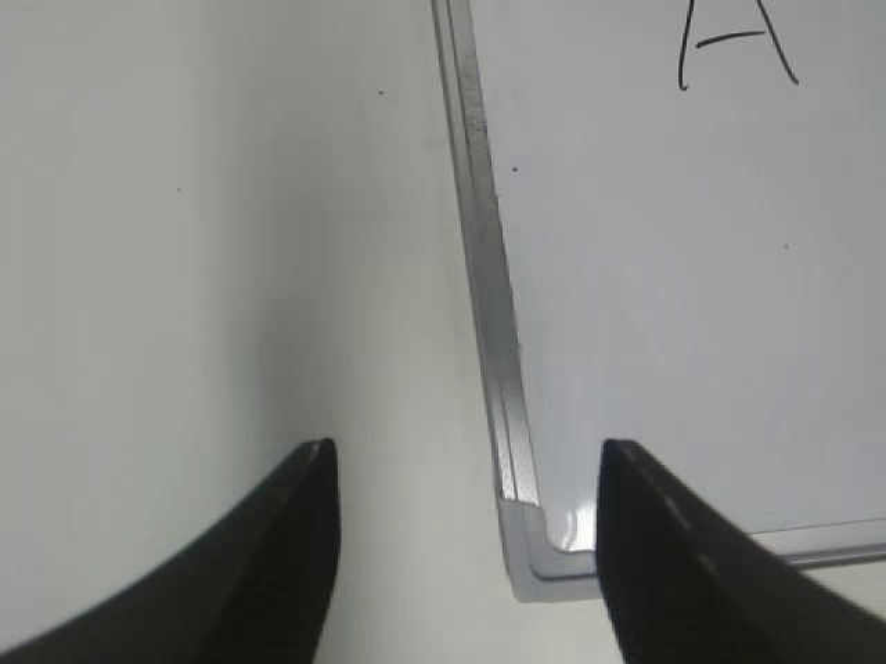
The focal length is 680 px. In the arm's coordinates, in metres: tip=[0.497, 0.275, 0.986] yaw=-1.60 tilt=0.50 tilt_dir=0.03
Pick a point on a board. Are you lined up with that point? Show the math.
Board: pixel (637, 305)
Where the gripper would land: (463, 439)
Gap right in the image ≈ 0.083 m
Gap up in the image ≈ 0.065 m
Image right, in the arm's axes = (cos(yaw), sin(yaw)) = (cos(-1.60), sin(-1.60)) = (-0.029, -1.000)
Image up, in the arm's axes = (-sin(yaw), cos(yaw)) = (1.000, -0.029)
Move = gap right * image right + gap up * image up = 0.083 * (-0.029, -1.000) + 0.065 * (1.000, -0.029) = (0.063, -0.085) m
New position = tip + move = (0.497, 0.275) + (0.063, -0.085) = (0.560, 0.190) m
Distance to move = sqrt(0.063^2 + (-0.085)^2) = 0.106 m
Lined up (within 0.02 m)? 0.106 >= 0.02, so no
